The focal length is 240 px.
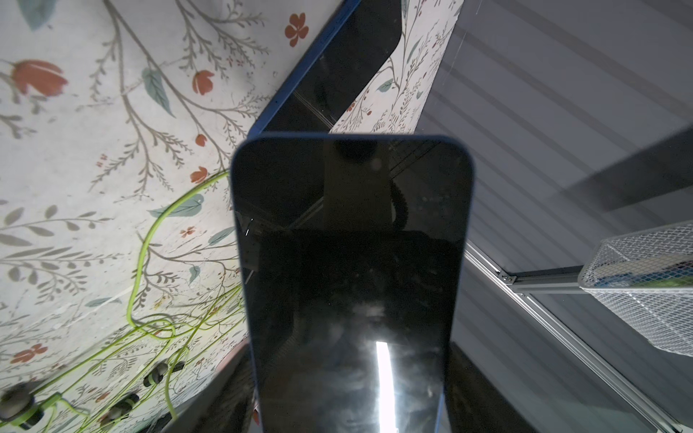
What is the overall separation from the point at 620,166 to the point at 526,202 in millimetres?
160

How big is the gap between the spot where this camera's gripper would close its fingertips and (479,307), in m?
0.75

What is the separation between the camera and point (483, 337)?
68.9 centimetres

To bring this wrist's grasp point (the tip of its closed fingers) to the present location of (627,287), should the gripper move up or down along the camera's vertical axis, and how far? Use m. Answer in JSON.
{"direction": "down", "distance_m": 0.028}

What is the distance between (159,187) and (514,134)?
1.573 feet

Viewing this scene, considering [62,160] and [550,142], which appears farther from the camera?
[550,142]

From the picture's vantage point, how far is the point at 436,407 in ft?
0.29

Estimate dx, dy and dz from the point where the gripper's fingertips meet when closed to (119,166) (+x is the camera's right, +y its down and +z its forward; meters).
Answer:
(-0.105, -0.072, 0.017)

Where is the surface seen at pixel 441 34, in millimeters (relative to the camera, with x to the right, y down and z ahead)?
(114, -204, 290)

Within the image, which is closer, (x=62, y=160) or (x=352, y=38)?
(x=62, y=160)

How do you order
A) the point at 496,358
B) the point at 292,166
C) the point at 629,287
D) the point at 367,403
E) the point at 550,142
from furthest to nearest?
the point at 496,358, the point at 550,142, the point at 629,287, the point at 367,403, the point at 292,166

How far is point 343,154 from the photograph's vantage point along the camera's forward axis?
0.07m

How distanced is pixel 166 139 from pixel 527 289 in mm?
792

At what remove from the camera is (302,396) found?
0.295 ft

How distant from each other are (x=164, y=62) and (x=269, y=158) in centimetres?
7.6

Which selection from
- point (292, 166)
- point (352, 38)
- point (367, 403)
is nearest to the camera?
point (292, 166)

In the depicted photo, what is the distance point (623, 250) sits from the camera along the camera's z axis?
0.33 m

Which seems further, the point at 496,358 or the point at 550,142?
the point at 496,358

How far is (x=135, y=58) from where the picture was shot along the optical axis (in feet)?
0.30

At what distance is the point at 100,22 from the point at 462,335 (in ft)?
2.72

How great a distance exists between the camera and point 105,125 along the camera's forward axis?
0.10m

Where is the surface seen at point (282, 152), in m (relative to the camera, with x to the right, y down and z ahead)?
(-0.017, -0.017, 0.067)

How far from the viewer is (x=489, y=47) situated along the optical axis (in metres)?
0.34

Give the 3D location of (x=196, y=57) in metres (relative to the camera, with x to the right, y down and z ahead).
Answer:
(-0.066, -0.066, 0.107)

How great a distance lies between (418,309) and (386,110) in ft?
0.94

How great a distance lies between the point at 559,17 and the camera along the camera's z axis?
270 millimetres

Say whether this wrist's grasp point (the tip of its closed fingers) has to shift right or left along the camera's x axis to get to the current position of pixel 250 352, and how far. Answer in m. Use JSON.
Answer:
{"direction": "left", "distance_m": 0.036}
